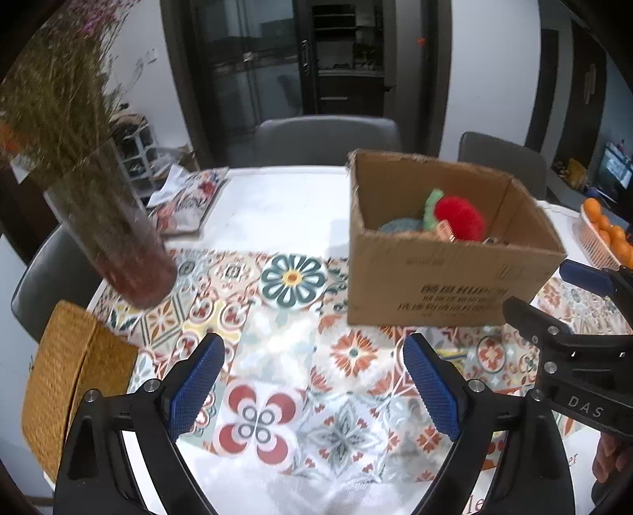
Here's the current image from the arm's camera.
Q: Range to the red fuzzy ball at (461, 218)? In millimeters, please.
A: 233 mm.
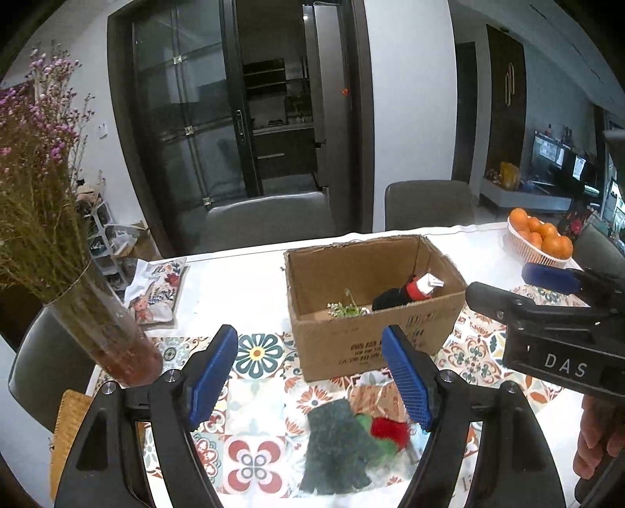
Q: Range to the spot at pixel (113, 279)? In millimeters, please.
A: 1422 mm.
